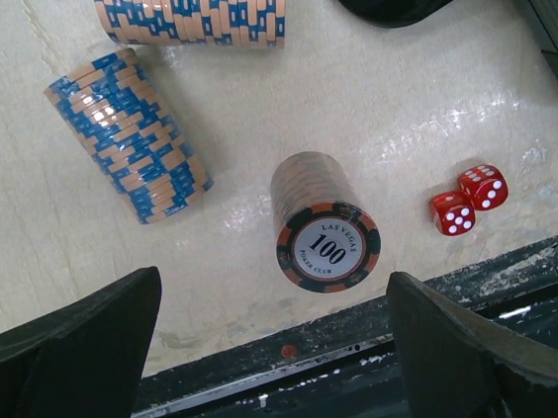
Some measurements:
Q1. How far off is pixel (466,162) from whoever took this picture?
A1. The camera is 21.8 cm from pixel (466,162).

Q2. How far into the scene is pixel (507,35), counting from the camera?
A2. 19.3 cm from the camera.

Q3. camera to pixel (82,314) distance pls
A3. It's about 10.0 cm away.

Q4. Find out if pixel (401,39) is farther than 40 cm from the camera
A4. no

